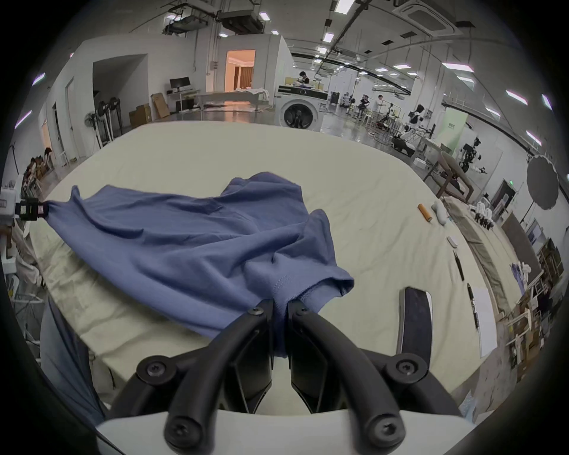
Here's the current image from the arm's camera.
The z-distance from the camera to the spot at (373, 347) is 0.19 m.
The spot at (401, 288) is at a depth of 0.26 m.
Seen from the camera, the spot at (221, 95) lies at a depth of 1.49 m.
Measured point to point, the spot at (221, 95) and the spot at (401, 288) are 2.30 m apart.
